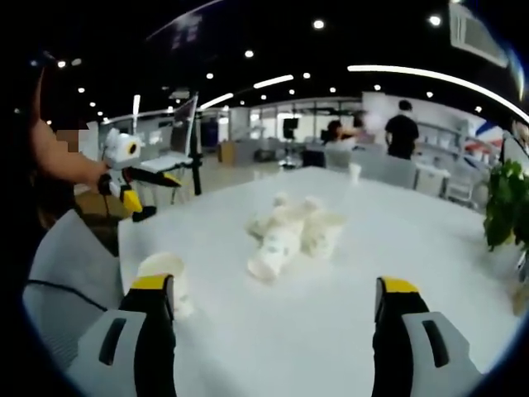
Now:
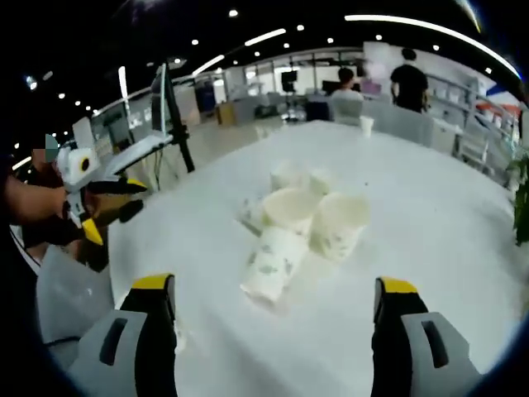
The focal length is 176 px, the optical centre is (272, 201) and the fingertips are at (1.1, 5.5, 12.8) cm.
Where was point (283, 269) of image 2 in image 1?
[283, 252]
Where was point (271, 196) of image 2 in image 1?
[275, 209]
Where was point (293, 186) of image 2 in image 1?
[291, 206]
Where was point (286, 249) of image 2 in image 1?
[285, 239]
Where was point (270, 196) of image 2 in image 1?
[275, 209]
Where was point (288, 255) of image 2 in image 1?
[286, 243]
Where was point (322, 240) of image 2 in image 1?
[310, 242]
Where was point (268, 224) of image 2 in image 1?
[271, 225]
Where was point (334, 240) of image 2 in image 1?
[319, 238]
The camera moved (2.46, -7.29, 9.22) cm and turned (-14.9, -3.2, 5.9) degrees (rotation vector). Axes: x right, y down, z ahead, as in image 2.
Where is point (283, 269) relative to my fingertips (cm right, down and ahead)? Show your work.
Same point in image 1: (283, 252)
Lens distortion: small
Corrected for the turn = (283, 252) rotated by (14.9, 3.2, -5.9) degrees = (295, 203)
Shift in y = 203 − 269 = -66 px
Pixels from centre = 203 − 201 = 2 px
Depth = (focal length × move down − pixels from centre × move ahead) / shift = (176 × (-7.29) − 2 × 9.22) / (-66) = (-1283.04 − 18.44) / (-66) = -1301.48 / (-66) = 19.7 cm
Right of the camera ≈ 1.3 cm
Down from the camera ≈ 8.0 cm
Offset = (right, down, depth) − fingertips = (1.3, 8.0, 19.7) − (1.1, 5.5, 12.8) = (0.2, 2.5, 6.9) cm
Would the fingertips close on that exact spot? no
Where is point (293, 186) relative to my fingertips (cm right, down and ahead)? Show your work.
Same point in image 1: (291, 206)
Lens distortion: small
Corrected for the turn = (291, 206) rotated by (14.9, 3.2, -5.9) degrees = (300, 157)
Shift in y = 157 − 186 = -29 px
Pixels from centre = 157 − 201 = -44 px
Depth = (focal length × move down − pixels from centre × move ahead) / shift = (176 × (-7.29) − (-44) × 9.22) / (-29) = (-1283.04 − (-405.68)) / (-29) = -877.36 / (-29) = 30.3 cm
Right of the camera = (x − centre x) × depth / focal length = (293 − 272) × 30.3 / 176 = 3.6 cm
Down from the camera = (y − centre y) × depth / focal length = (186 − 201) × 30.3 / 176 = -2.6 cm
Offset = (right, down, depth) − fingertips = (3.6, -2.6, 30.3) − (1.1, 5.5, 12.8) = (2.5, -8.1, 17.5) cm
Would the fingertips close on that exact spot? no
